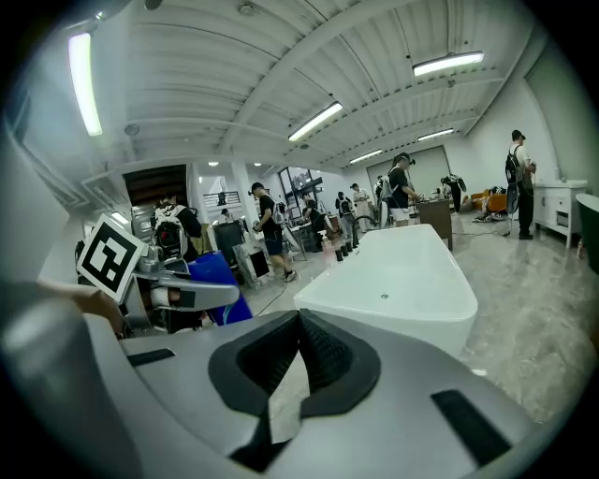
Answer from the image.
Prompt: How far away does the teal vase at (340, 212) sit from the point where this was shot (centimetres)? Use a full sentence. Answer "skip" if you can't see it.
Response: skip

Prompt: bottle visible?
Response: yes

